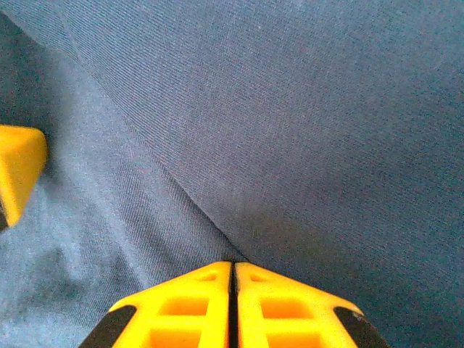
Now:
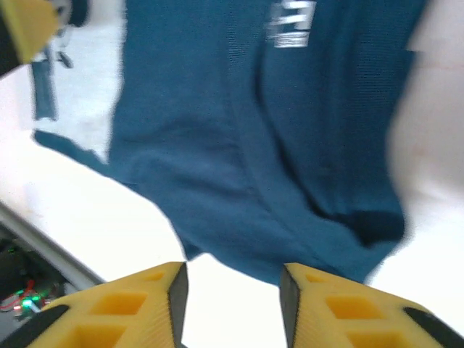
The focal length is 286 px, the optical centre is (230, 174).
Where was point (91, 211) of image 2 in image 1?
out of view
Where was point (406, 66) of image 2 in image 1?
out of view
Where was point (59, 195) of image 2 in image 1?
out of view
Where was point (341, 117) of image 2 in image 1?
out of view
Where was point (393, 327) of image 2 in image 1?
on the gripper
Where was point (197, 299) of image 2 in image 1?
out of view
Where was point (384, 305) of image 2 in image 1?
on the gripper
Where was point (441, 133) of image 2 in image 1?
out of view
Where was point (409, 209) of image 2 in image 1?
out of view
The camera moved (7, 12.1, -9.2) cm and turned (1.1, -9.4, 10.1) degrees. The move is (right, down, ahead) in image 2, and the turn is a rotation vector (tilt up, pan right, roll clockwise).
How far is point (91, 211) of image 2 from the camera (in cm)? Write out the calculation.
Same point in image 1: out of view, so can't triangulate
Estimated depth ≈ 27.5 cm
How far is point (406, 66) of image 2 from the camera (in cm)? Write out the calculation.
Same point in image 1: out of view, so can't triangulate
Estimated depth ≈ 10.9 cm
